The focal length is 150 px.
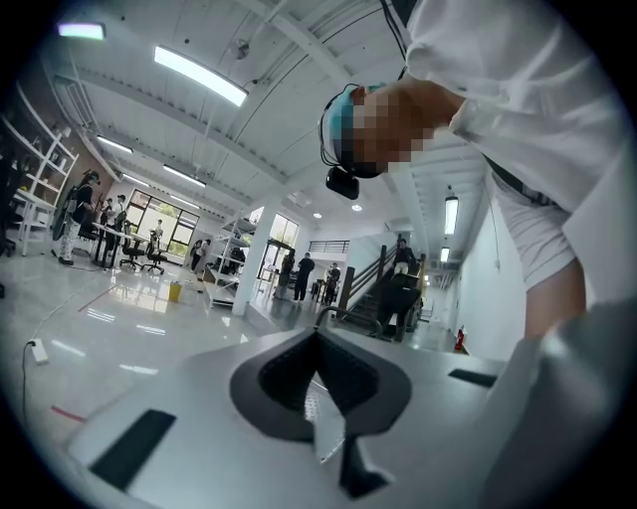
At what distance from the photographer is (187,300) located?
2202mm

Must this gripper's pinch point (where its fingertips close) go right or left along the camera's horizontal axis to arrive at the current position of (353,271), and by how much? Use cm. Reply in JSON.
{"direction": "right", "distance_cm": 83.6}

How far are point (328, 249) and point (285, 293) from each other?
2.56m

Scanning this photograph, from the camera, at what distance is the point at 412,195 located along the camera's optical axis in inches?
80.44

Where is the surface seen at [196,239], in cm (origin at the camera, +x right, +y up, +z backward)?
(-439.0, 59.5, -455.1)

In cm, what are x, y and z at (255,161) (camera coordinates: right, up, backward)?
(-108.1, 162.6, -223.2)

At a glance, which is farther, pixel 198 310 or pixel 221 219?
pixel 221 219

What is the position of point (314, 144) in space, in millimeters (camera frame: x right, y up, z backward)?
(-57, 1574, -1841)

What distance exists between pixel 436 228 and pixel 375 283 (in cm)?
235.8

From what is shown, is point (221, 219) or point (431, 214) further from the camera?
point (221, 219)

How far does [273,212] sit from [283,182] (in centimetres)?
62.7

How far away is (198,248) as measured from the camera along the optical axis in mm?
4590

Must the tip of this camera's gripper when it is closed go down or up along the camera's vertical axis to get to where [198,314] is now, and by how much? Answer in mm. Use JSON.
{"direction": "down", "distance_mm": 871}

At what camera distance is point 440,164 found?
1477 millimetres

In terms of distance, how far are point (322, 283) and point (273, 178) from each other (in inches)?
143.57

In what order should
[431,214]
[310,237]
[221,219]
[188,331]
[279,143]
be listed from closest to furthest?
[188,331] < [279,143] < [431,214] < [221,219] < [310,237]

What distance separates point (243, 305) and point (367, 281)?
3.17 metres

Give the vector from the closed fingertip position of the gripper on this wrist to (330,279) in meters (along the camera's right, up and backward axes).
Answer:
(0.429, -0.776, -4.912)

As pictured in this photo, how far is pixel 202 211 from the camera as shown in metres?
4.63

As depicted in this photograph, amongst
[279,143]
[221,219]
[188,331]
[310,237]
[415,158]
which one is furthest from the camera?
[310,237]

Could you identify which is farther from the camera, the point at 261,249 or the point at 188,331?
the point at 261,249

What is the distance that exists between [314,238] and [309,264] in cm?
204.8

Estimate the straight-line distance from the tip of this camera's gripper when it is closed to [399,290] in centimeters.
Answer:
175.7

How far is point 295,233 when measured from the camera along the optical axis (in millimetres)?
5927

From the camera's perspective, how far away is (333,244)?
230.08 inches

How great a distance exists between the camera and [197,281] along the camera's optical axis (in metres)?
3.73

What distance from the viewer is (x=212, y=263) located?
11.637ft
